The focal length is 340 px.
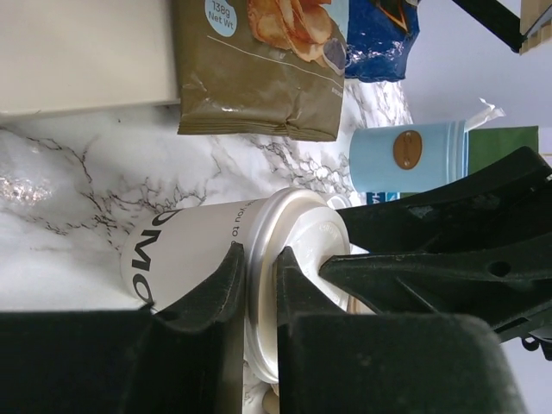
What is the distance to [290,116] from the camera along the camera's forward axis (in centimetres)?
26.2

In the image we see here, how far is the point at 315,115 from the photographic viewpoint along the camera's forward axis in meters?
0.287

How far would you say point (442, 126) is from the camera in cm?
46.5

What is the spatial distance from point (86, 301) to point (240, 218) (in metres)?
0.105

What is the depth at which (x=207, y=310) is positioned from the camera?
3.12 inches

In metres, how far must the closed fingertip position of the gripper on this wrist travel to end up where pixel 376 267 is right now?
0.058

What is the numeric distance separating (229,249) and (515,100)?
90.7 centimetres

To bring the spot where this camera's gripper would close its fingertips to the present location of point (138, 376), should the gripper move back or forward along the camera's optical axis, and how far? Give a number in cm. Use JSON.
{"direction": "back", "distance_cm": 11.1}

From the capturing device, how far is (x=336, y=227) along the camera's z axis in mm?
181

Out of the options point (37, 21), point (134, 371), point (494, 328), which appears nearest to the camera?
point (134, 371)

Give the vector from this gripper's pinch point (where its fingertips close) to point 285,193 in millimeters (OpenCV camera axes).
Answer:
(10, -27, 6)

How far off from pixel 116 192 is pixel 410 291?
6.82 inches

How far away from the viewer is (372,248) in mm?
216

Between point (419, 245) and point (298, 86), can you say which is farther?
point (298, 86)

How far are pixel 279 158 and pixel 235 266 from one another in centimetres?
24.8

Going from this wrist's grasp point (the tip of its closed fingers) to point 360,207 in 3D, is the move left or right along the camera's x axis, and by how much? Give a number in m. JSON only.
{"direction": "right", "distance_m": 0.055}

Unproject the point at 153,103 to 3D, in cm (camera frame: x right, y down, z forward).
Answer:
(-6.9, -6.0, 18.6)

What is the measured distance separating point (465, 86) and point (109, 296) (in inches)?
33.68

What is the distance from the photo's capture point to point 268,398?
336mm

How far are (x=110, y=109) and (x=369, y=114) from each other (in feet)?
1.677

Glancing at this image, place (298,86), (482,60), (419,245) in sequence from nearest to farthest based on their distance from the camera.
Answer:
(419,245), (298,86), (482,60)

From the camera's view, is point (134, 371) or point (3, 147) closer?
point (134, 371)

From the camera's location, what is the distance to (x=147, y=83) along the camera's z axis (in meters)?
0.180

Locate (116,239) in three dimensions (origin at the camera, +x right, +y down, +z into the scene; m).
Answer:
(-0.096, 0.017, 0.200)

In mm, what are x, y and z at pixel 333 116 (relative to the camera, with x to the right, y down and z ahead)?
(51, -89, 314)

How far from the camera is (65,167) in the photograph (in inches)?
6.85
